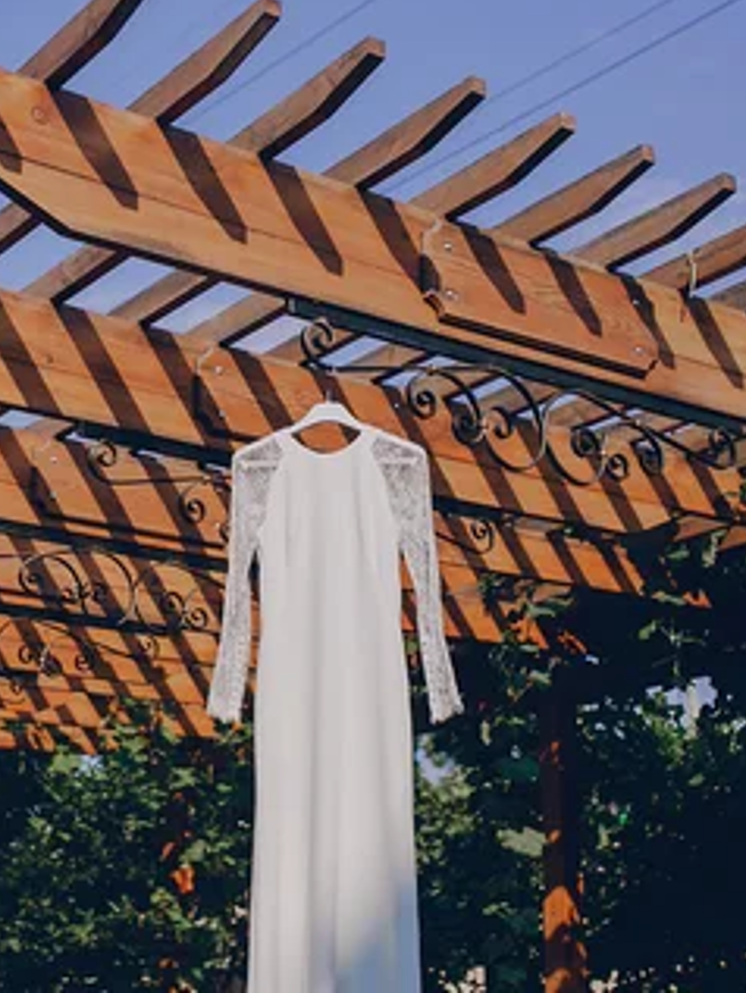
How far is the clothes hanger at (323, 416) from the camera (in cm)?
375.0
